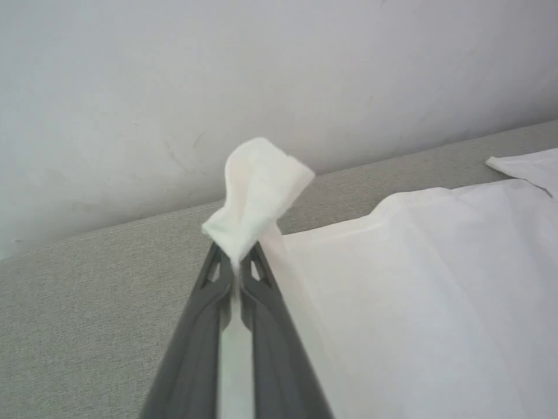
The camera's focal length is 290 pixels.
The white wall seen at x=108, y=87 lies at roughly 0.250 metres from the camera.
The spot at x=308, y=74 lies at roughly 0.301 metres from the camera.
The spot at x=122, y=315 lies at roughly 0.246 metres from the camera.
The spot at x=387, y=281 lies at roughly 0.258 metres from the camera.
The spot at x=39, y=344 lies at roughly 0.232 metres from the camera.
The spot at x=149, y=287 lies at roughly 0.259 metres from the camera.
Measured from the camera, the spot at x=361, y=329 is 0.235 metres away.
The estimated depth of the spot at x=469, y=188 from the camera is 0.321 metres.
